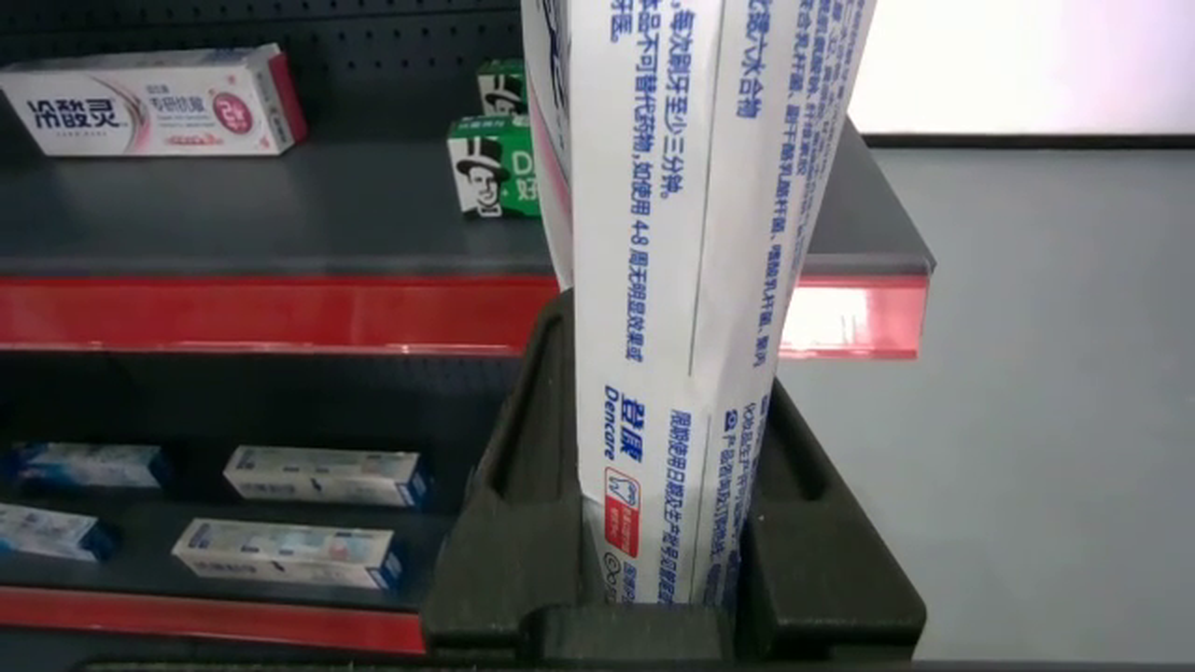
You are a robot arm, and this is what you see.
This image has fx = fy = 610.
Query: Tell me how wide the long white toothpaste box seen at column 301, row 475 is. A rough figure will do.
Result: 6 cm
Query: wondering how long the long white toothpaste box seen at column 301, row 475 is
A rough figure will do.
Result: 23 cm
